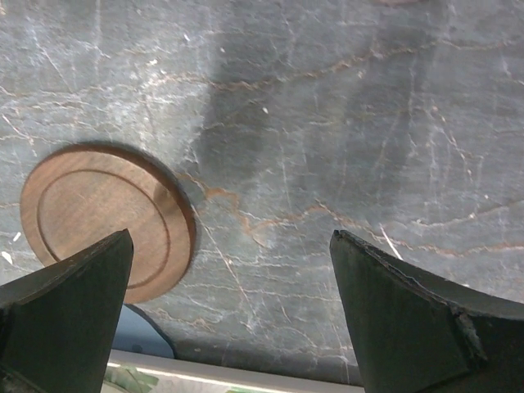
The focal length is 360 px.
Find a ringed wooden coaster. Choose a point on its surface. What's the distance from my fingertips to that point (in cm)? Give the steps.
Where the fingertips would meet: at (230, 237), depth ~ 15.0 cm
Ringed wooden coaster: at (97, 191), depth ~ 16.8 cm
Ahead = object depth - fingertip depth = 16.8 - 15.0 = 1.8 cm
Right of the fingertips ~ -6.4 cm
Down from the fingertips ~ -1.9 cm
Total distance = sqrt(ahead**2 + right**2 + down**2) = sqrt(1.8**2 + (-6.4)**2 + (-1.9)**2) = 6.9 cm
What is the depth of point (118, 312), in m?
0.133
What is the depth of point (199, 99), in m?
0.149
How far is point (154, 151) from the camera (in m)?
0.162
